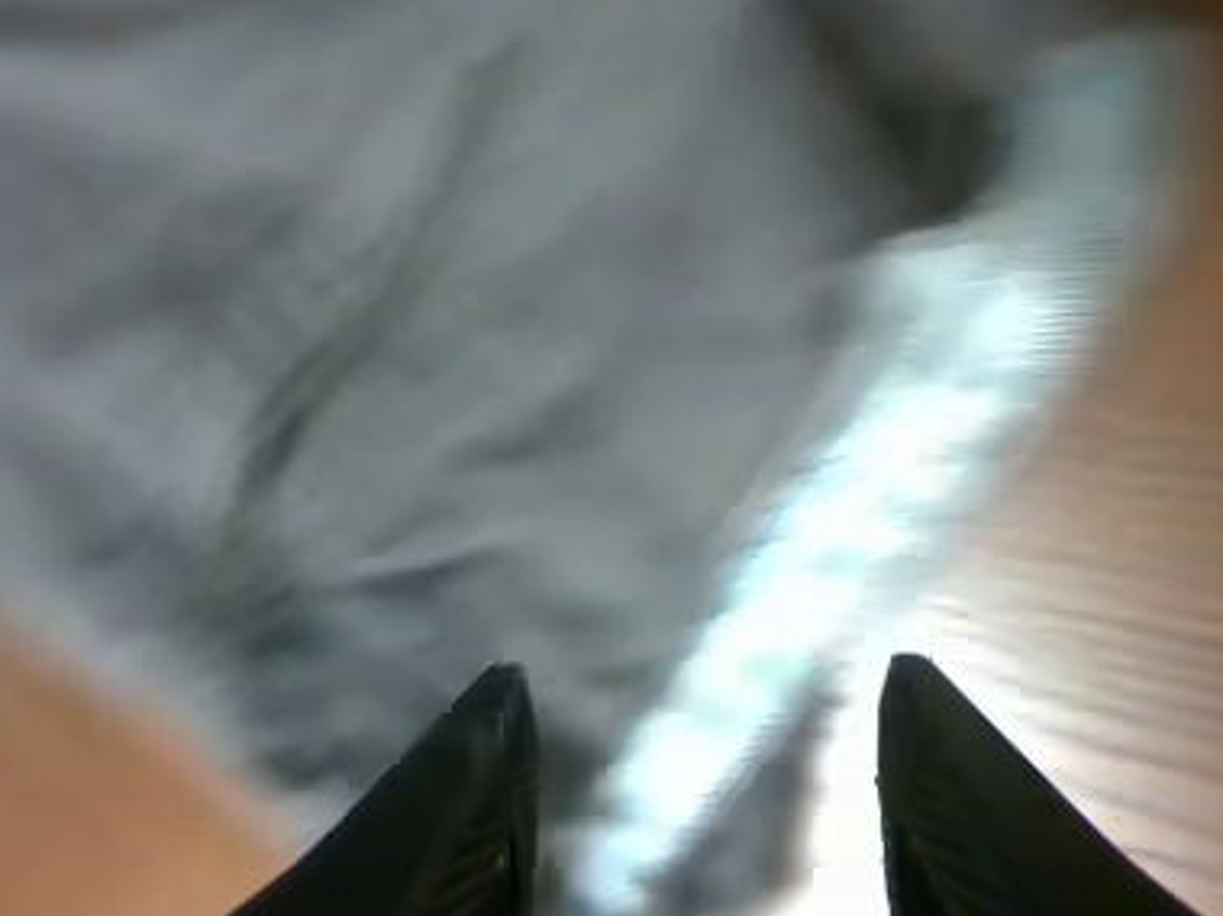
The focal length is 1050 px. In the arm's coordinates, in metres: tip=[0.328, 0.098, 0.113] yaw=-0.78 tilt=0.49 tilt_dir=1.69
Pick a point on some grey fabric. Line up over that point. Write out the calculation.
Grey fabric: pixel (446, 88)
Going straight down, the gripper lands at: (943, 462)
Offset right in the image ≈ -0.116 m
Offset up in the image ≈ 0.077 m
Image right, in the arm's axes = (cos(yaw), sin(yaw)) = (cos(-0.78), sin(-0.78)) = (0.711, -0.703)
Image up, in the arm's axes = (-sin(yaw), cos(yaw)) = (0.703, 0.711)
Move = offset right × image right + offset up × image up = -0.116 × (0.711, -0.703) + 0.077 × (0.703, 0.711) = (-0.028, 0.136) m
Target = tip + move = (0.328, 0.098) + (-0.028, 0.136) = (0.300, 0.234) m
Length of the move = √((-0.028)² + 0.136²) = 0.139 m
Lined up to begin with (within 0.02 m)? 0.139 ≥ 0.02, so no
